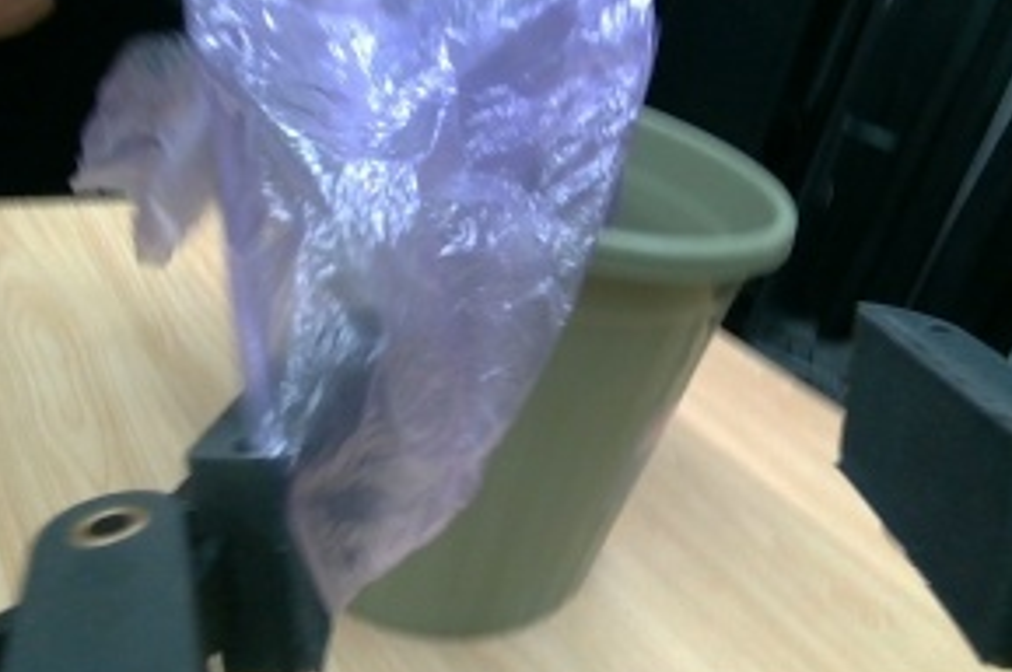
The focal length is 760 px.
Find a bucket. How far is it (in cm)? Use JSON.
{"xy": [639, 344], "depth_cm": 25.4}
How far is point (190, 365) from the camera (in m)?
0.436
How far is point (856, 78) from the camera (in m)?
1.539
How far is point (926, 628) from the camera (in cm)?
39.8
